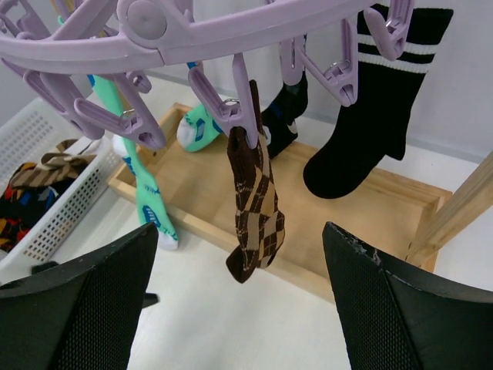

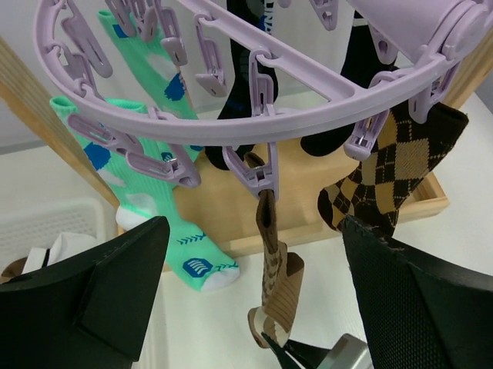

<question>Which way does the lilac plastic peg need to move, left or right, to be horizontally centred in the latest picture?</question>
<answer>right</answer>
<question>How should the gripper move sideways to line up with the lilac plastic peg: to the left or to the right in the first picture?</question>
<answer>right</answer>
